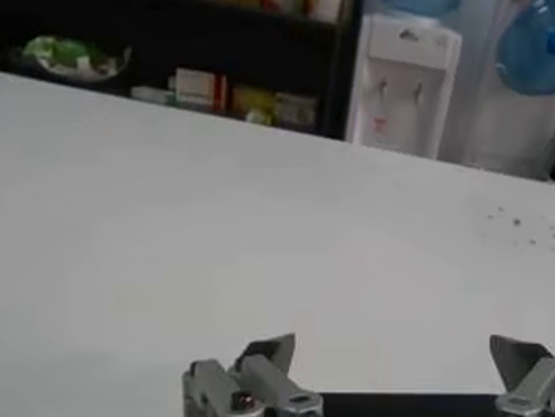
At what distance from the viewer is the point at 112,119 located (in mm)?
669

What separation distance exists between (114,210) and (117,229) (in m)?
0.032

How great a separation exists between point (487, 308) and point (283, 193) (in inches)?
9.24

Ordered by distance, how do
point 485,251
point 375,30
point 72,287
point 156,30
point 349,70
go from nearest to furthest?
point 72,287 < point 485,251 < point 375,30 < point 349,70 < point 156,30

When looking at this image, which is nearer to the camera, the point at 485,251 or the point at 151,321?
the point at 151,321

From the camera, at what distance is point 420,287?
39.0cm

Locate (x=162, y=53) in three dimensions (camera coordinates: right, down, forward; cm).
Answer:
(-41.2, -56.9, 202.6)

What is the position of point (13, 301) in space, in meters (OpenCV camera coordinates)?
(-0.159, 0.057, 0.345)

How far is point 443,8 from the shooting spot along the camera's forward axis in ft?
4.813

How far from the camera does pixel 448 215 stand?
0.515 metres

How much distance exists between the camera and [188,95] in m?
1.947

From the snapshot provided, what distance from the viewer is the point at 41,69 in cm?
193.0

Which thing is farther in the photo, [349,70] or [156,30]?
[156,30]

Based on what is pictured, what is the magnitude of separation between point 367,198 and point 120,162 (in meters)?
0.252

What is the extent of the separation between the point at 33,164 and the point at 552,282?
48.9 cm

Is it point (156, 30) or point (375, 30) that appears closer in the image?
point (375, 30)

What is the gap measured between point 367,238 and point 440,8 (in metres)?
1.247

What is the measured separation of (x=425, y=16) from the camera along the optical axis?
1.489 m

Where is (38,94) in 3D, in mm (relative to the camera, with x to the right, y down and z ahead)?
(-299, -145, 724)

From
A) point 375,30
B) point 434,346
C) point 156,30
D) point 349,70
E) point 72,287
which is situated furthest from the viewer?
point 156,30

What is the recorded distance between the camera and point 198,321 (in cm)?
33.8

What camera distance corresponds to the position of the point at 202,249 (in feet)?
1.368

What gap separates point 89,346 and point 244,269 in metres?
0.121
